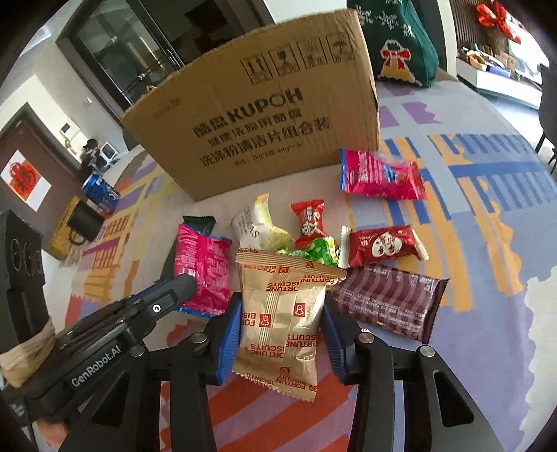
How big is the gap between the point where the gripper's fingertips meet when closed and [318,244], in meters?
0.041

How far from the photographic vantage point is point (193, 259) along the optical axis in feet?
0.517

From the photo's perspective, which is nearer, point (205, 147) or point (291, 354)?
point (291, 354)

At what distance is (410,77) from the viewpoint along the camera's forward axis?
21.9 centimetres

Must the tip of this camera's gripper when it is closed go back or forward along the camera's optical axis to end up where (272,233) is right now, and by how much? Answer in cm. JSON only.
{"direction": "forward", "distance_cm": 3.5}

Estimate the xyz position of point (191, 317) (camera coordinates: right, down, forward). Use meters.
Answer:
(-0.085, 0.074, 0.180)

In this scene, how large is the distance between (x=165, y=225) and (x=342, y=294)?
251 mm

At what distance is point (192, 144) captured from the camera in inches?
7.10

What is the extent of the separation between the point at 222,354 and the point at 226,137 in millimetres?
176

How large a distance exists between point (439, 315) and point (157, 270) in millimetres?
287

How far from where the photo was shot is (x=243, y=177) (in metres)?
0.225

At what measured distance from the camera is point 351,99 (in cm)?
14.0

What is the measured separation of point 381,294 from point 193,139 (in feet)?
0.672

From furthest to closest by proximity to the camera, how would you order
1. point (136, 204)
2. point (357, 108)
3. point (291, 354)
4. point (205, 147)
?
point (136, 204) > point (205, 147) > point (357, 108) > point (291, 354)

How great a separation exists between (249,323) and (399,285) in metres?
0.096

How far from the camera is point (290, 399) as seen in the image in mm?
118

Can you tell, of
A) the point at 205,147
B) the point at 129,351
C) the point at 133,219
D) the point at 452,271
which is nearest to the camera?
the point at 129,351

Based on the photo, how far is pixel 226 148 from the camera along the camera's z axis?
189mm

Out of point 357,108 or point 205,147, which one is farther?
point 205,147

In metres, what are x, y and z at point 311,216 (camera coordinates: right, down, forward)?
(0.023, -0.018, 0.169)

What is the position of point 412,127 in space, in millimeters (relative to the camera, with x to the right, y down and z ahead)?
(159, -137, 199)

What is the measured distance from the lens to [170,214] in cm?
28.0

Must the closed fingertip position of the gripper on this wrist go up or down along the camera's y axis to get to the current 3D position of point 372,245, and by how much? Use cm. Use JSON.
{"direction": "up", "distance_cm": 3.2}

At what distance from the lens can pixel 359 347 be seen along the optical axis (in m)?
0.070

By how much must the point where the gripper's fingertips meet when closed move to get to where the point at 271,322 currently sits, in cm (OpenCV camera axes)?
(-0.6, 0.3, -3.2)

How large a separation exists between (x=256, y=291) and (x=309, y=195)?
12.3 cm
